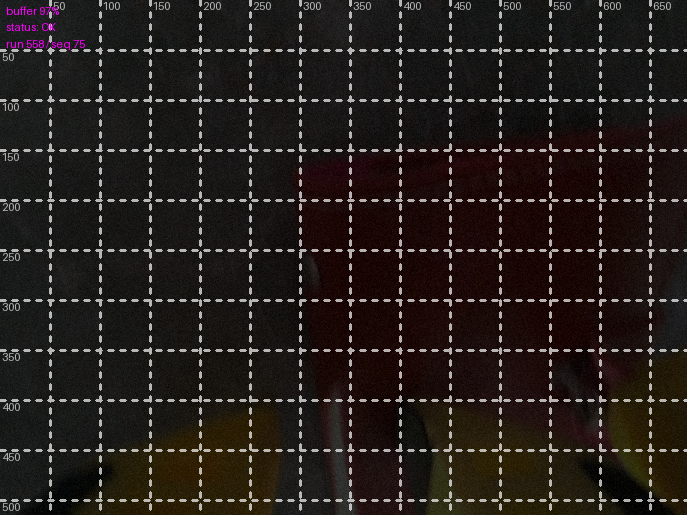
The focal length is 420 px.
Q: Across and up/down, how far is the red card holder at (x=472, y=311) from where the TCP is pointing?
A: Right: 2.4 cm; up: 2.8 cm
